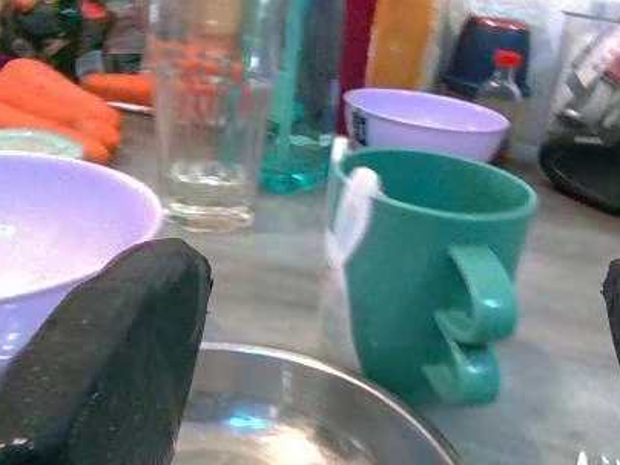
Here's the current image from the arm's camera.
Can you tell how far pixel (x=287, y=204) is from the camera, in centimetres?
The camera is 45.7 centimetres from pixel (x=287, y=204).
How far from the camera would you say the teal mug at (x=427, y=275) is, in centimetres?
Depth: 21.7 centimetres.
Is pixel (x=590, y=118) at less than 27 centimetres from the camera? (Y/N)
N.
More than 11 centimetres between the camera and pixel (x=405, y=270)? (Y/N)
Y.
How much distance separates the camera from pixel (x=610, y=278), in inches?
Maybe 3.8 inches.
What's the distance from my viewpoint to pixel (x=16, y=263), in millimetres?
I'd say 294 millimetres.
